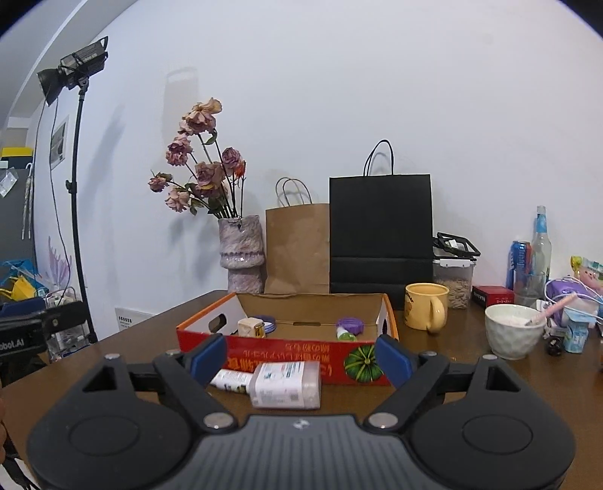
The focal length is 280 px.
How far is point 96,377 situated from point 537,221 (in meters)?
0.85

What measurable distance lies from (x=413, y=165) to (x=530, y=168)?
359 mm

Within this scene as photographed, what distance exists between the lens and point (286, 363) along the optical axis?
351 mm

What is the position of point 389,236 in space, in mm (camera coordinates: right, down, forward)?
(200, -83, 628)

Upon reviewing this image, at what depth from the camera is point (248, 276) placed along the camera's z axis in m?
0.80

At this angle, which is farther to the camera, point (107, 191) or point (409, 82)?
point (107, 191)

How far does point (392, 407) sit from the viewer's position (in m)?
0.06

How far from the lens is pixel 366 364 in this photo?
0.34m

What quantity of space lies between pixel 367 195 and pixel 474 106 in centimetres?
43.4

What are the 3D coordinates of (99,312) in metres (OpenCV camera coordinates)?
(-1.220, 0.241, 1.346)

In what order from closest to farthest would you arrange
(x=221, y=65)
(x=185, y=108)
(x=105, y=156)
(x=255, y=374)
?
1. (x=255, y=374)
2. (x=221, y=65)
3. (x=185, y=108)
4. (x=105, y=156)

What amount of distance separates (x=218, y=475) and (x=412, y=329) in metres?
0.55

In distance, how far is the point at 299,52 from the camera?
0.70 meters

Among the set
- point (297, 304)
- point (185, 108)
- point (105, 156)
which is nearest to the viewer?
point (297, 304)

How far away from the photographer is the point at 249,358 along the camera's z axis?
376 millimetres

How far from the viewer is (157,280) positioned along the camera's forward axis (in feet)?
3.56

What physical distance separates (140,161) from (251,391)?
1.14 meters

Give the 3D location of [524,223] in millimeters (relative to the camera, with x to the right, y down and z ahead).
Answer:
(611, -135, 589)

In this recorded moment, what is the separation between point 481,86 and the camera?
54.5 cm

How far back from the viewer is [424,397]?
6.4cm

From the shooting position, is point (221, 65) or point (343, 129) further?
point (221, 65)

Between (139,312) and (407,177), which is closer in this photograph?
(407,177)

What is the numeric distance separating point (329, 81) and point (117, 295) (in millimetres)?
1360
